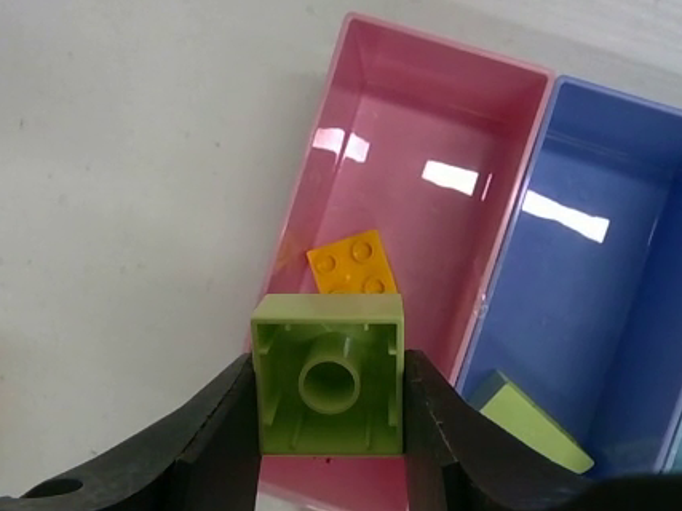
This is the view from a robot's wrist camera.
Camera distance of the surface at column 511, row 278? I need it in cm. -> Around 27.7 centimeters.
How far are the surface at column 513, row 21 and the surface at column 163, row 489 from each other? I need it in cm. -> Estimated: 26.7 centimeters.
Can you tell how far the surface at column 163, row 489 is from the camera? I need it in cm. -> That's 7.3 centimeters.
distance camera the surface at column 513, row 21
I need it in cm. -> The surface at column 513, row 21 sits about 28.3 centimeters away.
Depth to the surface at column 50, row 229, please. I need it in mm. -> Roughly 303 millimeters from the viewpoint.
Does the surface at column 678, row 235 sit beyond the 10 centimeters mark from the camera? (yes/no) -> Yes.
